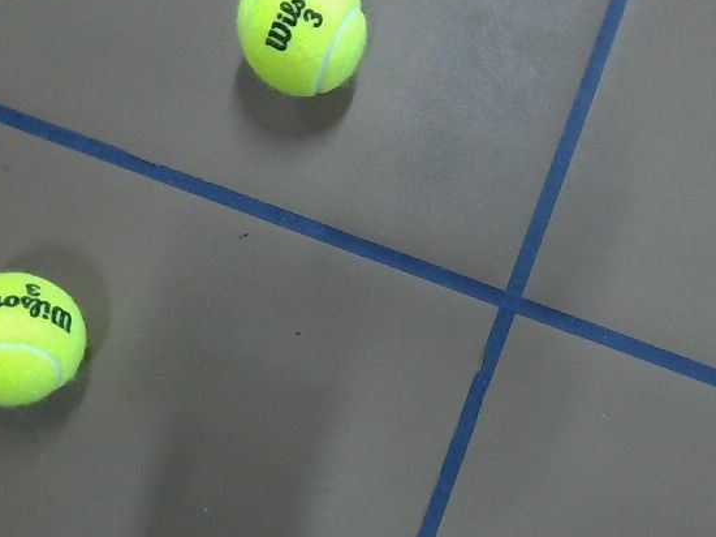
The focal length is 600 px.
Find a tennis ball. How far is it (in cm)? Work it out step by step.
Pixel: (301, 30)
Endpoints: (240, 40), (365, 40)
Size in the image = 365 - 240 = 125 px
Real size ≈ 6.4 cm
Depth = focal length * real size / size in the image = 600 * 6.4 / 125 = 30.7 cm
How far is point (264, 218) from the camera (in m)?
0.352
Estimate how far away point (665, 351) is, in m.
0.351
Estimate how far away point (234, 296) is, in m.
0.349
